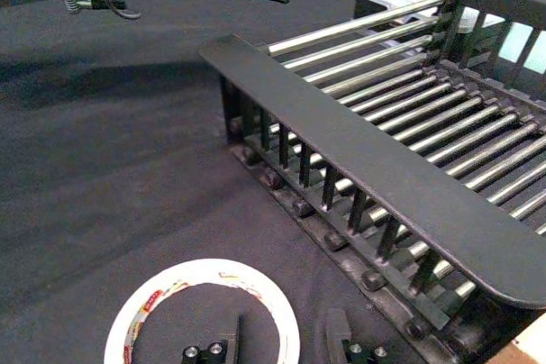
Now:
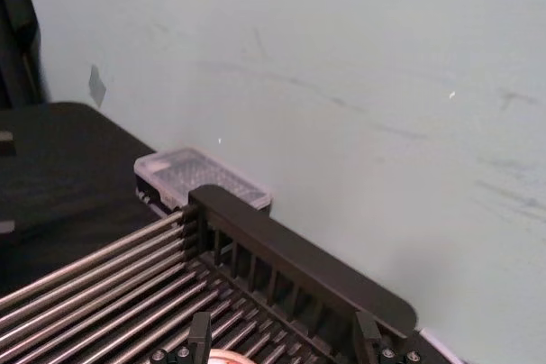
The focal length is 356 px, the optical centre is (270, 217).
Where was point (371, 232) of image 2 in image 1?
out of view
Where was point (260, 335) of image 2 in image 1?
[523, 125]
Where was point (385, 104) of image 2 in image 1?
out of view
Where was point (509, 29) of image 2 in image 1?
out of view
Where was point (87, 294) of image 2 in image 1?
[354, 65]
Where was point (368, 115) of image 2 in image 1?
out of view
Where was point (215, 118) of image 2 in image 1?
out of view
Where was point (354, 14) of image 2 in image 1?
out of view
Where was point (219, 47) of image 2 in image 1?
out of view
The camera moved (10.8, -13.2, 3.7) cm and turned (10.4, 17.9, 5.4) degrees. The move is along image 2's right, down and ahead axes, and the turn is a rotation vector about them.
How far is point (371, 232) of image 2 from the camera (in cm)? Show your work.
Match in image 1: out of view, so can't triangulate
Depth ≈ 33.8 cm
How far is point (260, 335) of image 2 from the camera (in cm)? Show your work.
Match in image 1: (523, 125)
Lens distortion: small
Corrected for the turn = (523, 125) rotated by (-10.4, -17.9, -5.4) degrees = (372, 185)
Parallax in y = 185 − 335 = -150 px
Pixels from centre = 185 − 217 = -32 px
Depth = (focal length × move down − pixels from centre × move ahead) ÷ parallax = (356 × (-13.2) − (-32) × 3.7) ÷ (-150) = (-4699.2 − (-118.4)) ÷ (-150) = -4580.8 ÷ (-150) = 30.5 cm
